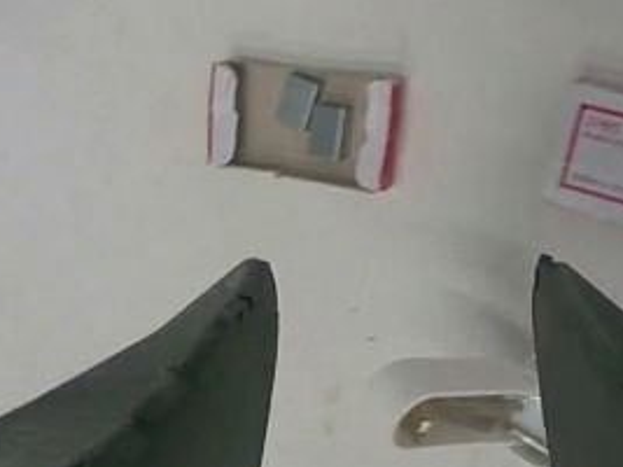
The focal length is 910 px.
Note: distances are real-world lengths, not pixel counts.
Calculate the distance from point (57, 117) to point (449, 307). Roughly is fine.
18cm
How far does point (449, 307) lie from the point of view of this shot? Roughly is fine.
31cm
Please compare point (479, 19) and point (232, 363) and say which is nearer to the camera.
Point (232, 363)
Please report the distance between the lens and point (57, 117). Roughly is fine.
39cm
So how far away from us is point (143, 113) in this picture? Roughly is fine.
36cm
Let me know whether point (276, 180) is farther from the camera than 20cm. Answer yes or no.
Yes
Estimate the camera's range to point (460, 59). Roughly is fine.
30cm
